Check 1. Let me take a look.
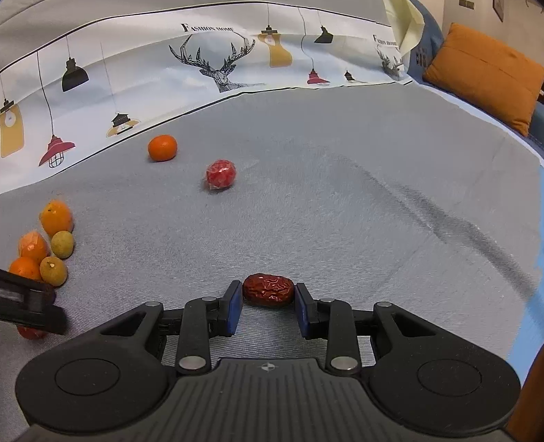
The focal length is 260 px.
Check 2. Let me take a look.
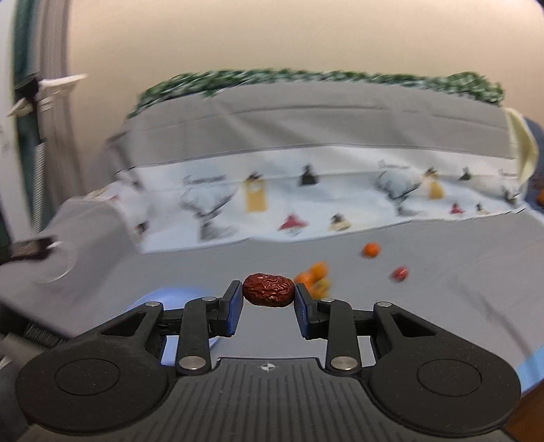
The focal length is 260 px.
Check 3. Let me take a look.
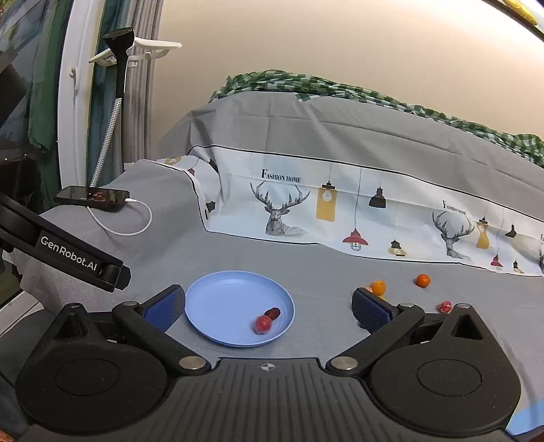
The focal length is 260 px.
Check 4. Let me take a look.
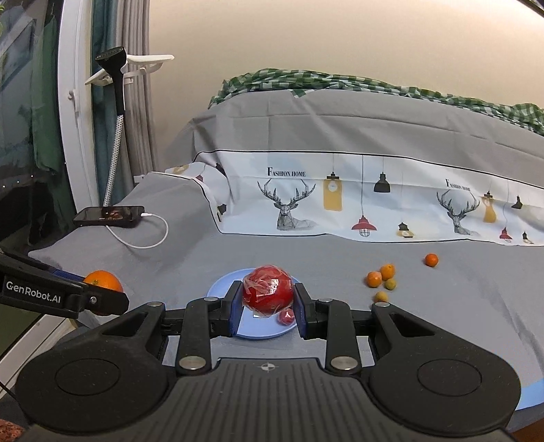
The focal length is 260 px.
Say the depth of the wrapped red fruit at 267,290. 12.7 centimetres.
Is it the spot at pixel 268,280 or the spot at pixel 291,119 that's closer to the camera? The spot at pixel 268,280.
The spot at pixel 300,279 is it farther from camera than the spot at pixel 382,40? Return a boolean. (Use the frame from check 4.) False
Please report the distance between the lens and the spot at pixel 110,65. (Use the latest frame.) 63.0 centimetres.
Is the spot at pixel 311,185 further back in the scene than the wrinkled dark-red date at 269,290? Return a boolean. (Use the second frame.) True
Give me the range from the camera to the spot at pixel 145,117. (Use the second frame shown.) 74.6 centimetres.
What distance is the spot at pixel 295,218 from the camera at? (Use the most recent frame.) 80.3 centimetres.
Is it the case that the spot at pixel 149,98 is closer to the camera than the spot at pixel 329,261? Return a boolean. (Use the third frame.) False
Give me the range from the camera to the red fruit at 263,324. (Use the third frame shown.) 39.6 centimetres.
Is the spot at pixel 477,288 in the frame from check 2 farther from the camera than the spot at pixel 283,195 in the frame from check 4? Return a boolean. False
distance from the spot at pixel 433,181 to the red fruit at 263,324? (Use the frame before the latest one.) 70.1 centimetres.
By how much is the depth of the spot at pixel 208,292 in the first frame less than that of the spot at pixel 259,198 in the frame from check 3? 65.0 centimetres.
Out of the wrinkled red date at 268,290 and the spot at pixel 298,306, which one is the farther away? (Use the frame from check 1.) The wrinkled red date at 268,290.
